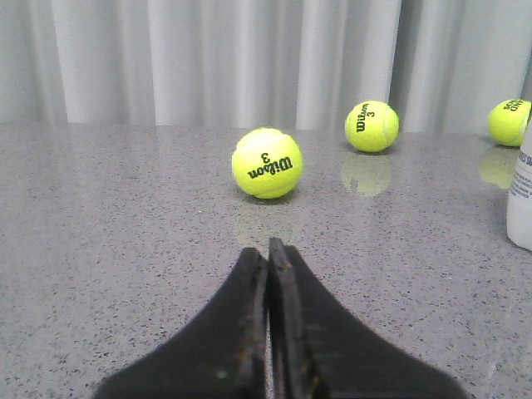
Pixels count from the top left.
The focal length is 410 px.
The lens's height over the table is 162 mm.
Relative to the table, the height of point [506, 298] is 0 mm.
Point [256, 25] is 154 mm above the table.
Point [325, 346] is 110 mm above the table.
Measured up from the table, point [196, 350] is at 111 mm.
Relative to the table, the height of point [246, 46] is 125 mm.
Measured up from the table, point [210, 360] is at 112 mm.
